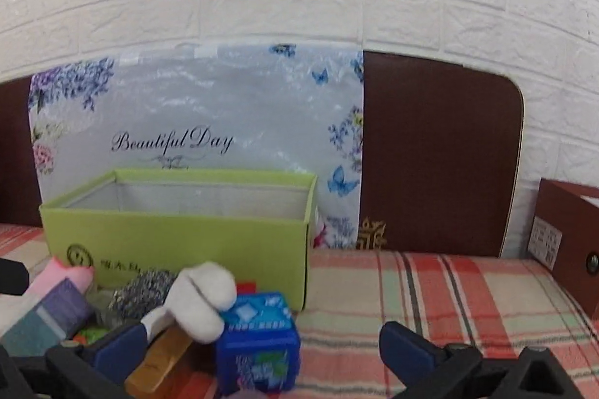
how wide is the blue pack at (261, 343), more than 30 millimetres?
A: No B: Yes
B
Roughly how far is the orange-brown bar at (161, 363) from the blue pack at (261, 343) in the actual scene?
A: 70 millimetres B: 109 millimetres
A
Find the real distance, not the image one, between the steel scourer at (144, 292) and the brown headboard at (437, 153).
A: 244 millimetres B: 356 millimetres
B
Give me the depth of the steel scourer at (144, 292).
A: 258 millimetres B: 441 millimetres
A
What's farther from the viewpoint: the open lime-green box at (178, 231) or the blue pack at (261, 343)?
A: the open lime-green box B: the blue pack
A
